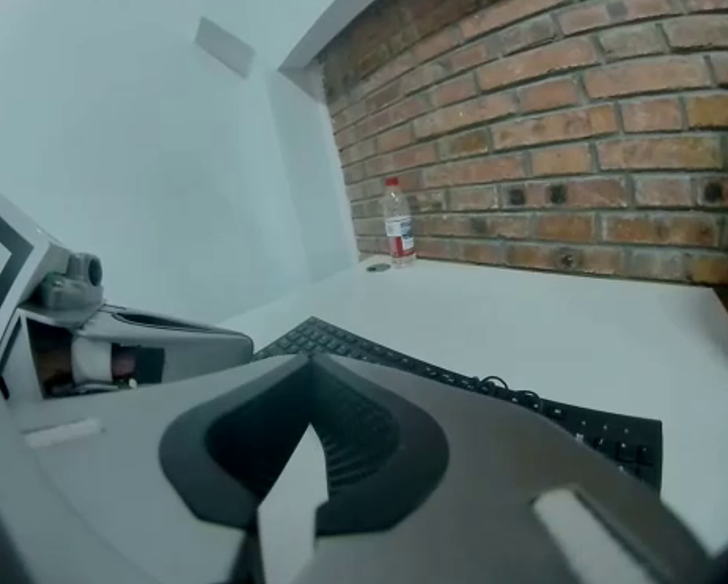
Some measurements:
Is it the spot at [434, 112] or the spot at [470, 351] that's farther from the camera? spot at [434, 112]
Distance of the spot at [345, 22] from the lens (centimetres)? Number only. 37.3
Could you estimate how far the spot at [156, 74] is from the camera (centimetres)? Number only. 35.0
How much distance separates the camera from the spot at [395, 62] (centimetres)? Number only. 42.3
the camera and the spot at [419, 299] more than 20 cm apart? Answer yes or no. Yes
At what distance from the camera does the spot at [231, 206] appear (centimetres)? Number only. 63.4
